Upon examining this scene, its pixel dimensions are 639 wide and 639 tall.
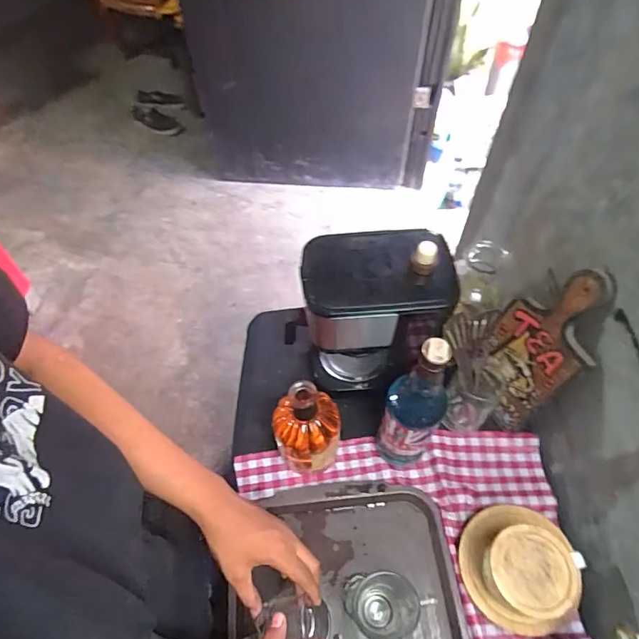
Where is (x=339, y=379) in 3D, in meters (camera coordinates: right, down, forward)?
(0.033, 0.100, 0.735)

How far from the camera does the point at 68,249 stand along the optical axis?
201.9 cm

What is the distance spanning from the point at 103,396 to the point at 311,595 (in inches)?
11.79

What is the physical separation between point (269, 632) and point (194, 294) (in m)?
1.586

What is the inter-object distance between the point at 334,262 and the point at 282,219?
5.086ft

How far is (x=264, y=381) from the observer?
2.558ft

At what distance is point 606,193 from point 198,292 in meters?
1.564

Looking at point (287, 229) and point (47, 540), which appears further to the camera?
point (287, 229)

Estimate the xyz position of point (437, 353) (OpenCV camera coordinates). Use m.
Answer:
(0.122, 0.036, 0.460)

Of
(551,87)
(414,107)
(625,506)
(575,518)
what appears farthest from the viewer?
(414,107)

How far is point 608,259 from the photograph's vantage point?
0.548 m

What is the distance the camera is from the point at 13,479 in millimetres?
258

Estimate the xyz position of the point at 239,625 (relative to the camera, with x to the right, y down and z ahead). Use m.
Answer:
(-0.092, 0.356, 0.499)

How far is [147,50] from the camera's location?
7.839 feet

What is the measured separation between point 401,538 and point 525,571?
6.83 inches

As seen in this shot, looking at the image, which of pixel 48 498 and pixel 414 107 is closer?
pixel 48 498

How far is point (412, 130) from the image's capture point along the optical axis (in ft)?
6.746

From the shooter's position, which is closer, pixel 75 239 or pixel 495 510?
pixel 495 510

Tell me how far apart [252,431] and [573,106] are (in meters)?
0.679

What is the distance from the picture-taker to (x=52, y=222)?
81.35 inches

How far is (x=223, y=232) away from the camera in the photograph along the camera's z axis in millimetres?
2070

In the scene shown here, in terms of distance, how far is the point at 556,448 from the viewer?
66.1 centimetres

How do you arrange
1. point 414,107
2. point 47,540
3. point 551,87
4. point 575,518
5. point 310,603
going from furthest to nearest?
point 414,107 > point 551,87 > point 575,518 > point 310,603 > point 47,540
